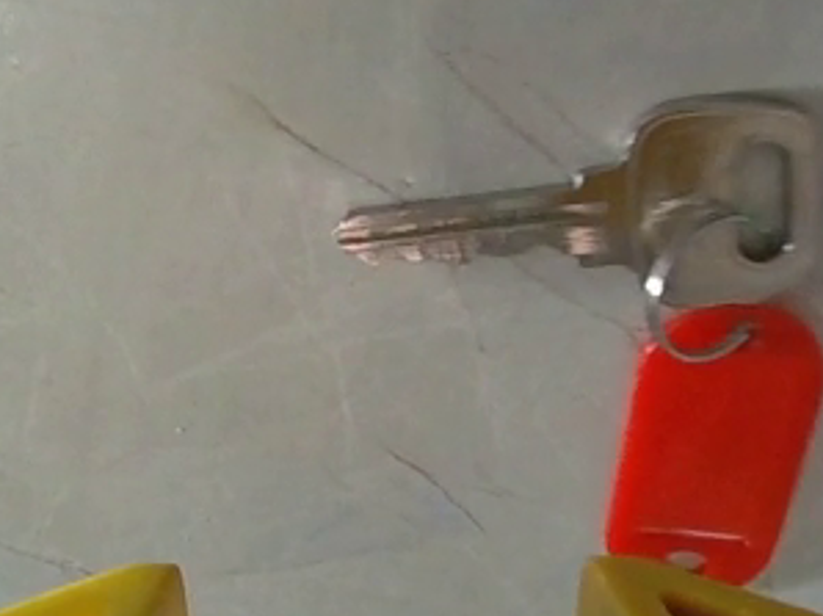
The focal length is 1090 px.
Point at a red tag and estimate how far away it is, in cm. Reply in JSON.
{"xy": [719, 429], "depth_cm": 13.2}
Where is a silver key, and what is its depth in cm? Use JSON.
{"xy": [708, 194], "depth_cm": 12.0}
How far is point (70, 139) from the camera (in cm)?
12.5
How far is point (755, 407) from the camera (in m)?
0.13
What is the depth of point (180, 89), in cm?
12.0
